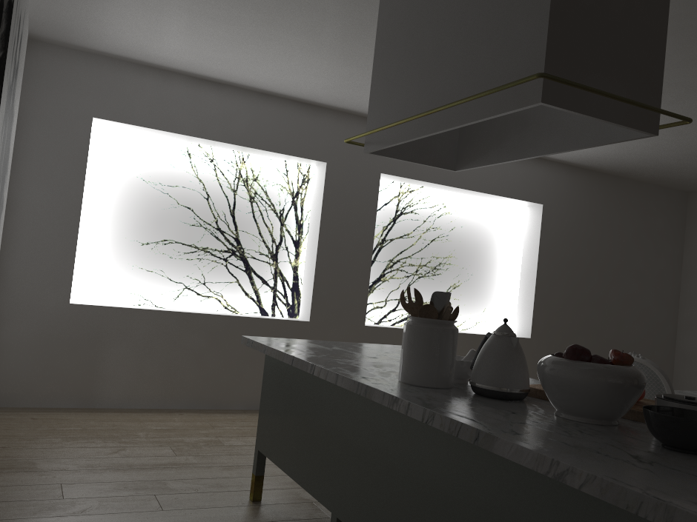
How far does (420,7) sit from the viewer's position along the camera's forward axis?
6.88 feet

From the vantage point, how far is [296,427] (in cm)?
258

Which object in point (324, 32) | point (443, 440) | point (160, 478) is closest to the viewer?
point (443, 440)

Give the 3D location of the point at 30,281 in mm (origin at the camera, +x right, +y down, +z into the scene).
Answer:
(-2064, 134, 4263)

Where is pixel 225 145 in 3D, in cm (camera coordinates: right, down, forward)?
(-92, -87, 491)

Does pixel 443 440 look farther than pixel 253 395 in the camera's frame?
No

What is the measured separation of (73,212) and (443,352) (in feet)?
10.6

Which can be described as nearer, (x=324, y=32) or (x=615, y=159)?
(x=324, y=32)

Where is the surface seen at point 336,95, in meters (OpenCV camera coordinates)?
(-0.09, -1.21, 4.79)

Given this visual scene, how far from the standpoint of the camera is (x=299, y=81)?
455 centimetres

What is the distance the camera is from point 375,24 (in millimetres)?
3413

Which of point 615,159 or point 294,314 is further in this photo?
point 615,159

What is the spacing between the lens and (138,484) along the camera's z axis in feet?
9.87

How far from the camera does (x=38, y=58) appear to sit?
4263mm

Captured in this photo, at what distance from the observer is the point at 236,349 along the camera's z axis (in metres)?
4.88

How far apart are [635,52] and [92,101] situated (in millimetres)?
3715

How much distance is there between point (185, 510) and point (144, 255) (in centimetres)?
262

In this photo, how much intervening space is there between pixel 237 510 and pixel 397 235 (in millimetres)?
3515

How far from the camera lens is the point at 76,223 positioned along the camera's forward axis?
4.38 m

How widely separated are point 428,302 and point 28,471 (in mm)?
3831

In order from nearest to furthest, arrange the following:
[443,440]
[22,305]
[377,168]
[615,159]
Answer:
[443,440]
[22,305]
[377,168]
[615,159]

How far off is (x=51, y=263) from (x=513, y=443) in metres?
3.76

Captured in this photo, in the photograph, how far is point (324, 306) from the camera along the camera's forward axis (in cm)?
519
